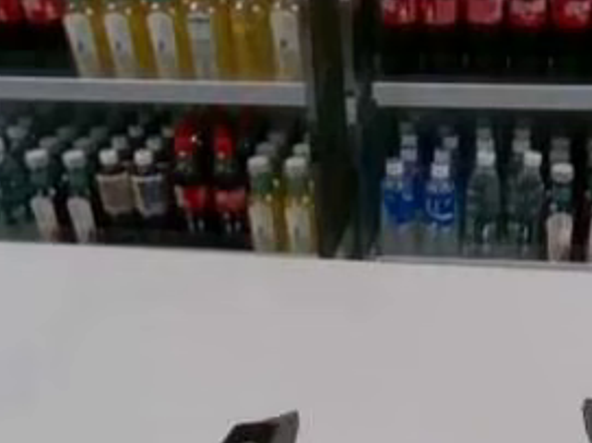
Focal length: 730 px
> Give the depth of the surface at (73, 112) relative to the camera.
~65.9 inches.
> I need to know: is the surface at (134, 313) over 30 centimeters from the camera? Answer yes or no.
Yes.
